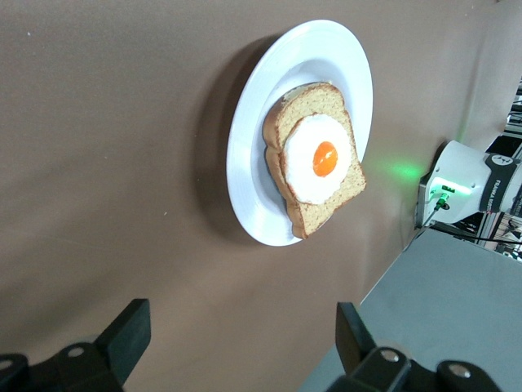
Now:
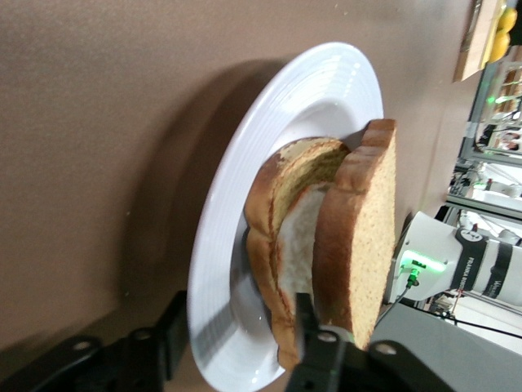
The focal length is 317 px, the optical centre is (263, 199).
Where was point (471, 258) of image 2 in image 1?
[498, 180]
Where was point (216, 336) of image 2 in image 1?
[246, 202]
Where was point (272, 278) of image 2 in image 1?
[281, 176]
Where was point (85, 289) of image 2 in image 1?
[179, 174]
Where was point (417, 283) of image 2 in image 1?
[447, 207]
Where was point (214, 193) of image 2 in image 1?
[235, 120]
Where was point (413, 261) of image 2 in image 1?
[442, 187]
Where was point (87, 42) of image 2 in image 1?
[170, 52]
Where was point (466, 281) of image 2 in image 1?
[493, 202]
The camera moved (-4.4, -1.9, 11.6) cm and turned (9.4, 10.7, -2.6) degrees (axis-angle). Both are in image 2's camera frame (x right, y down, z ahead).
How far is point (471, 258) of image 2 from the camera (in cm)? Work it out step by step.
Same point in image 1: (498, 180)
Lens distortion: small
Corrected for the turn = (498, 180) rotated by (-9.4, -10.7, 2.6) degrees = (417, 240)
Parallax in x = 417 - 471 = -54 px
Pixels from centre = 417 - 263 = 154 px
Depth = (focal length * move right - pixels from centre * move ahead) / parallax = (317 * (-4.4) - 154 * 11.6) / (-54) = (-1394.8 - 1786.4) / (-54) = -3181.2 / (-54) = 58.9 cm
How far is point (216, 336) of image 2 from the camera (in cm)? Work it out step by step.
Same point in image 1: (246, 202)
Lens distortion: small
Corrected for the turn = (246, 202) rotated by (-9.4, -10.7, 2.6) degrees = (183, 253)
Parallax in y = 253 - 336 = -83 px
Pixels from centre = 253 - 199 = 54 px
Depth = (focal length * move down - pixels from centre * move ahead) / parallax = (317 * (-1.9) - 54 * 11.6) / (-83) = (-602.3 - 626.4) / (-83) = -1228.7 / (-83) = 14.8 cm
